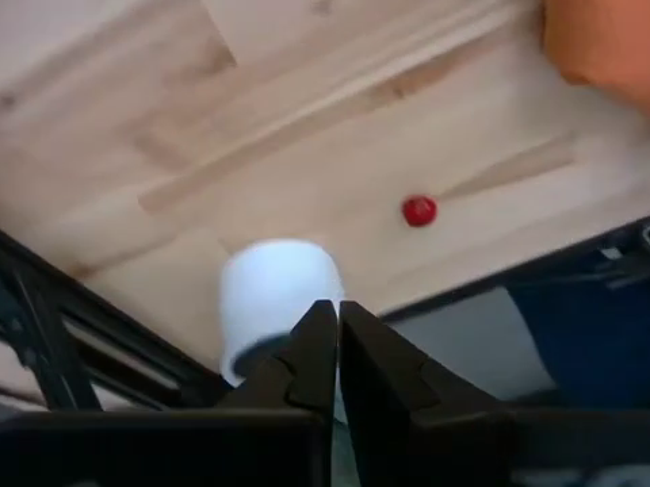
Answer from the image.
**How far off is the spot at pixel 138,48 from whoever took this picture?**
20.2 cm.

**Give me the depth of the spot at pixel 16,391.**
39.8 cm.

**In terms of distance to the camera, which is greater: the spot at pixel 377,31 or the spot at pixel 308,141?**
The spot at pixel 308,141.

